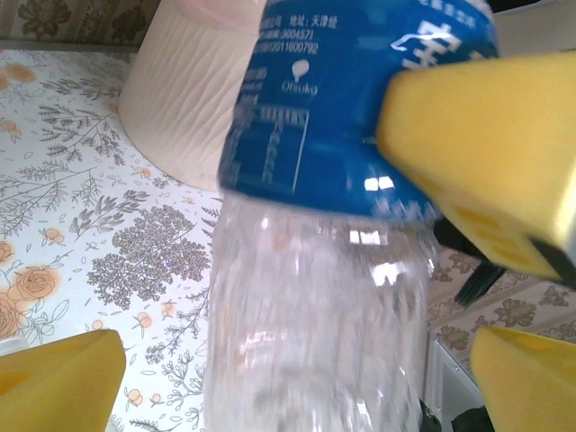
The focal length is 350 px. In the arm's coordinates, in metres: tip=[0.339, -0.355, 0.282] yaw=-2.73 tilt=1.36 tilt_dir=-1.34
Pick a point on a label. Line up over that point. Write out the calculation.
Label: pixel (315, 134)
Going straight down, the gripper lands: below the picture
Gap right in the picture: about -0.029 m
Gap up in the picture: about 0.024 m
Picture right, in the arm's axes = (cos(yaw), sin(yaw)) = (cos(-2.73), sin(-2.73)) = (-0.916, -0.400)
Picture up, in the arm's axes = (-sin(yaw), cos(yaw)) = (0.400, -0.916)
Move = gap right * picture right + gap up * picture up = -0.029 * (-0.916, -0.400) + 0.024 * (0.400, -0.916) = (0.036, -0.010) m
Goal = tip + move = (0.339, -0.355) + (0.036, -0.010) = (0.375, -0.365) m
Length of the move = sqrt(0.036^2 + (-0.010)^2) = 0.037 m
Lined up before the move (within 0.02 m)? 0.037 >= 0.02, so no
